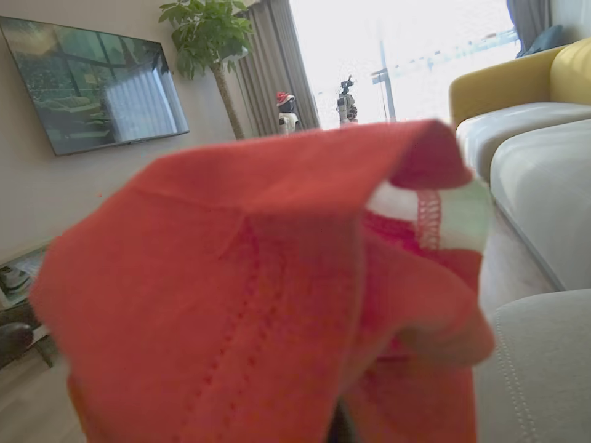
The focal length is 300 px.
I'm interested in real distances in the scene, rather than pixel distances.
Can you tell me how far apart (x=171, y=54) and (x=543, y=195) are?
2879 mm

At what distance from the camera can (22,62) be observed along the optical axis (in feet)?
4.862

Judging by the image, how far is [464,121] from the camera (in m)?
2.606

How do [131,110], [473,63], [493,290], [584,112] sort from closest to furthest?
[493,290] < [584,112] < [131,110] < [473,63]

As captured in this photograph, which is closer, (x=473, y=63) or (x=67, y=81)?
(x=67, y=81)

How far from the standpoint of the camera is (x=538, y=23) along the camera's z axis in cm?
303.3

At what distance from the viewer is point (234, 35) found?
2649 mm

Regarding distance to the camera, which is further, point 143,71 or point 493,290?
point 143,71

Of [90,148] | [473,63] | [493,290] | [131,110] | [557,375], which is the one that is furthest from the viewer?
[473,63]

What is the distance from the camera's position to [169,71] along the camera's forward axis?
252.2 centimetres

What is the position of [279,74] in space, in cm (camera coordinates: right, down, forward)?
(-19.4, -176.3, 366.6)

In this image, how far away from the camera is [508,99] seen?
2443 millimetres

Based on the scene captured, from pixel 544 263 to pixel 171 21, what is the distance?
3.194 metres

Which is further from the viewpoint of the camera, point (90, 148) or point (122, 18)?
point (122, 18)

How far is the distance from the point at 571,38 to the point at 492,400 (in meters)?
3.472

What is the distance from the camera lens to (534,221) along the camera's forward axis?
98.4 cm

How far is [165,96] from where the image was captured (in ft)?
7.985

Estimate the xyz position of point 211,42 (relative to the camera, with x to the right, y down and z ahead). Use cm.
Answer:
(-74.9, -160.2, 265.1)

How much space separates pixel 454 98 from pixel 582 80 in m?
0.900

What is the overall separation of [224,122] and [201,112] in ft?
1.100

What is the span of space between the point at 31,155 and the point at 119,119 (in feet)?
2.090

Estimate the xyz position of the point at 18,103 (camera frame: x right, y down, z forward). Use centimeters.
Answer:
(-151.9, -65.5, 148.6)

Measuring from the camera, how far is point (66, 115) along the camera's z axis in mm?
1670
